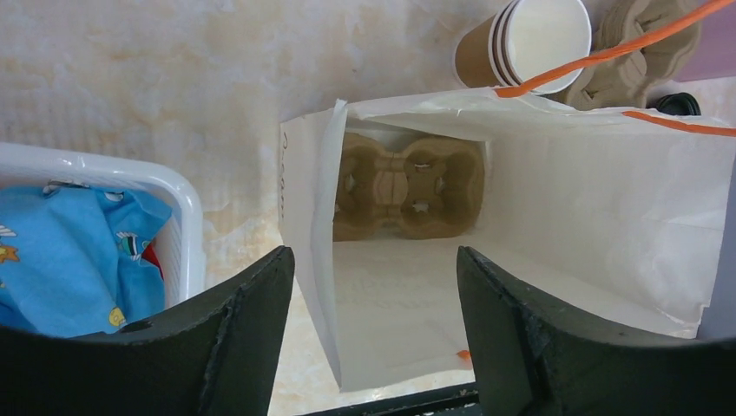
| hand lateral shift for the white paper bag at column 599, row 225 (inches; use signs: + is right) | 6.3 |
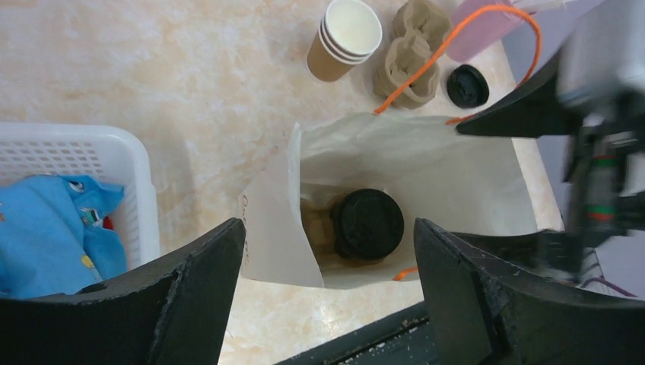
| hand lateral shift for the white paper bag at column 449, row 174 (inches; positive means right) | 5.3 |
